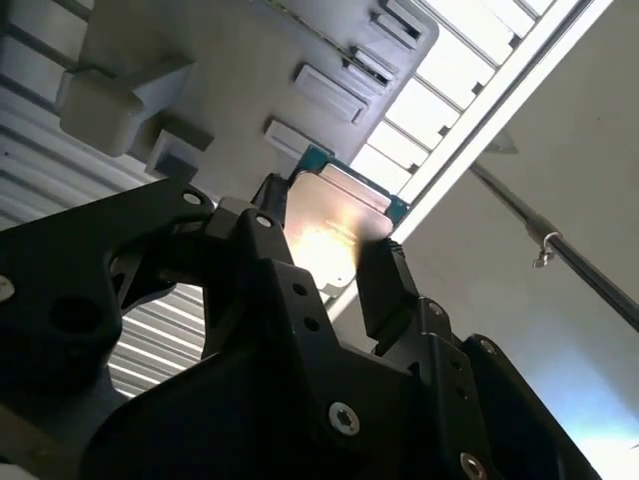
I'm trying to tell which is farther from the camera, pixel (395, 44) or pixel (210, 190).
pixel (210, 190)
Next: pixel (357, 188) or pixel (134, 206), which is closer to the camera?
pixel (134, 206)
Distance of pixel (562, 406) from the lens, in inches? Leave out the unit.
74.2
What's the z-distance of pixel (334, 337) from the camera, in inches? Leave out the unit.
3.0
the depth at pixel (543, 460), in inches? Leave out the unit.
3.3
